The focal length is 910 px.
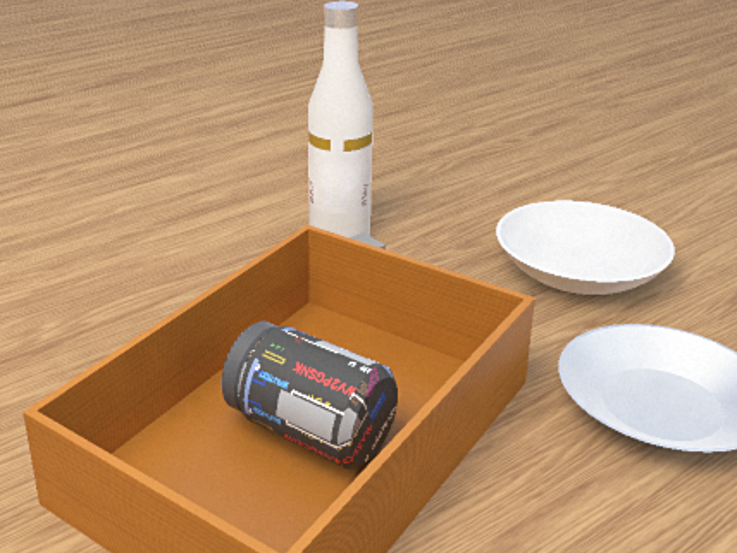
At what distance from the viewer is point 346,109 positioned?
811 mm

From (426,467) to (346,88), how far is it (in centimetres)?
36.4

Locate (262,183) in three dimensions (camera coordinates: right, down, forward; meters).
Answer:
(-0.118, -0.103, 1.010)

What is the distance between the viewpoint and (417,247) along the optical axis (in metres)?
0.893

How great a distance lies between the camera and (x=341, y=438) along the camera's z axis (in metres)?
0.586

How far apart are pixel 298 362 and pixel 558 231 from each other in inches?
15.03

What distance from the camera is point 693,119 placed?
3.922ft

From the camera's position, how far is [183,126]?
45.44 inches

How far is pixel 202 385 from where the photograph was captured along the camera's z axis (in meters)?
0.692

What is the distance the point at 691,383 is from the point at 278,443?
31.0 cm

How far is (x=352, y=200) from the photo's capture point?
33.73 inches

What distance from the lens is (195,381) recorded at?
684mm

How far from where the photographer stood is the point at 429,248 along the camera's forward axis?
890mm

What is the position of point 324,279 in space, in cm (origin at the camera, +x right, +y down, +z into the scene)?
(-3.7, 0.3, 77.5)

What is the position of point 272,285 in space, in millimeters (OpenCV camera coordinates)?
(-77, 7, 738)
